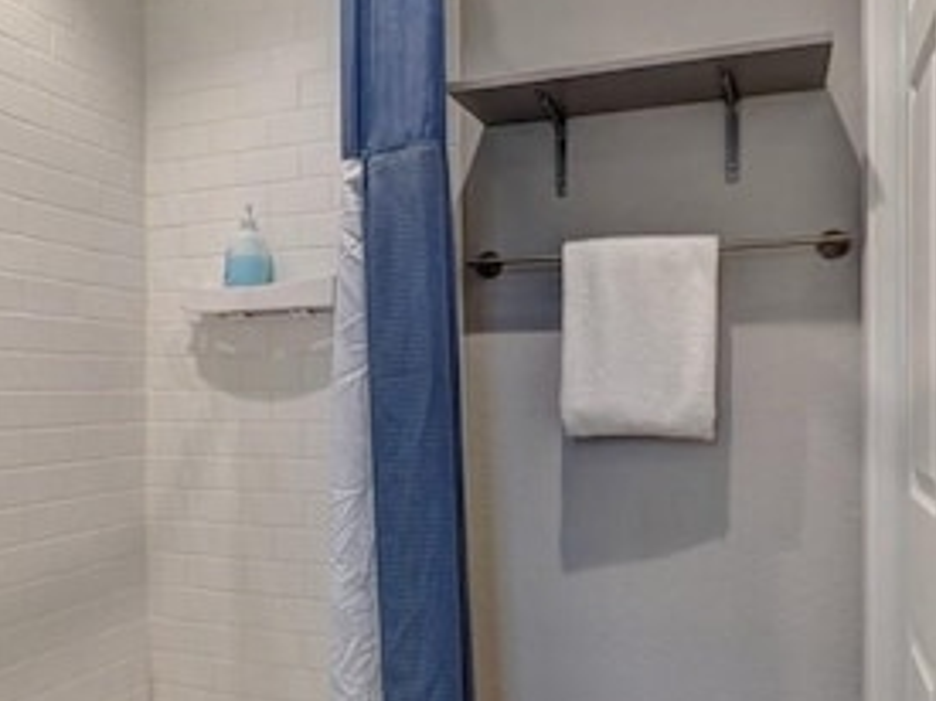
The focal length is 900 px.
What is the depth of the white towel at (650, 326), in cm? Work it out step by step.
Endpoints: (639, 235), (639, 438)
Actual size: about 38.3 cm
Apparent size = 438 - 235 = 203 px
Distance from the camera = focal length * actual size / apparent size = 900 * 38.3 / 203 = 169.8 cm
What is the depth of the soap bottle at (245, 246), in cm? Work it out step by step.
Endpoints: (247, 204), (252, 286)
Actual size: about 18.7 cm
Apparent size = sqrt((252 - 247)^2 + (286 - 204)^2) = 82 px
Distance from the camera = focal length * actual size / apparent size = 900 * 18.7 / 82 = 205.2 cm
